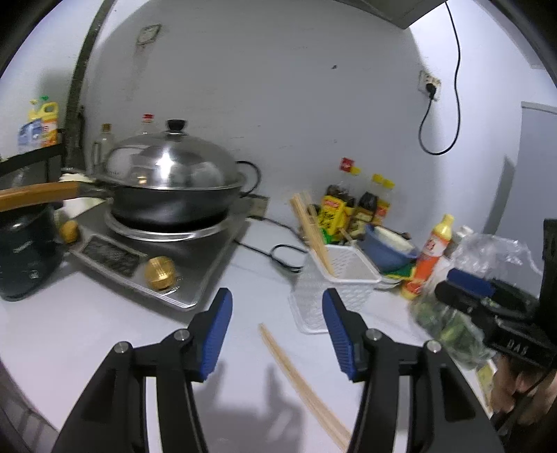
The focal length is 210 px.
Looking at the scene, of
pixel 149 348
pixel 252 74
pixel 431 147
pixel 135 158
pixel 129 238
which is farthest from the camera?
pixel 431 147

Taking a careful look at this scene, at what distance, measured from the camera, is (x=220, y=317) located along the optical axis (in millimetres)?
96

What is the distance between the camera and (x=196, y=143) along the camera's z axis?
0.349m

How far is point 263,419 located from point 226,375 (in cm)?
7.5

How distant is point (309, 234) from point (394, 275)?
26.8cm

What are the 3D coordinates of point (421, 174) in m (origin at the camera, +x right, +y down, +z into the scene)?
(0.499, -0.217, 0.584)

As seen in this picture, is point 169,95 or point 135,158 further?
point 169,95

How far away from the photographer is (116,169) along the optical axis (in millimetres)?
256

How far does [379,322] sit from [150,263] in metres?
0.421

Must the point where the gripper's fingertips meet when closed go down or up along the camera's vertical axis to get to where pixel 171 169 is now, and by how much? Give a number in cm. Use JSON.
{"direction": "up", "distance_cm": 13.8}

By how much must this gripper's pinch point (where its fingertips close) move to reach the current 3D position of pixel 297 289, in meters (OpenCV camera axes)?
(0.038, 0.055, 0.232)

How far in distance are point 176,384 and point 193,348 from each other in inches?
0.79

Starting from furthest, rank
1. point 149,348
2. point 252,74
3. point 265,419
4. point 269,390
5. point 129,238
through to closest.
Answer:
point 252,74, point 129,238, point 269,390, point 265,419, point 149,348

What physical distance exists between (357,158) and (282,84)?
1.050 feet

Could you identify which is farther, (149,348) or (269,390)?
(269,390)

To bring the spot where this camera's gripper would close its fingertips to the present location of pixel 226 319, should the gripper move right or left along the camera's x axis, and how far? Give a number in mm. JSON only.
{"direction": "left", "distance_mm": 26}

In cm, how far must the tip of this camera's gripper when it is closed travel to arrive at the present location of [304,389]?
19.3

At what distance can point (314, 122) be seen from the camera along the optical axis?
557 millimetres

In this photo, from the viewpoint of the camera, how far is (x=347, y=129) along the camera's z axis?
557 mm

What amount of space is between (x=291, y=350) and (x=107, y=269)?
0.300 m

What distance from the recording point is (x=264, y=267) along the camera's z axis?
46.5 cm

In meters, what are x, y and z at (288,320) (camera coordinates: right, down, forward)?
(0.022, 0.140, 0.342)

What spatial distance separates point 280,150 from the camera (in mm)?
603

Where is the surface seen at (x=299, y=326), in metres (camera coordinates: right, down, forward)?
(0.039, 0.149, 0.333)

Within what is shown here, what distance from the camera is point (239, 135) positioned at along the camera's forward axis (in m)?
0.589

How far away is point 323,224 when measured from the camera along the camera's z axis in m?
0.561

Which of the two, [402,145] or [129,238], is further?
[402,145]
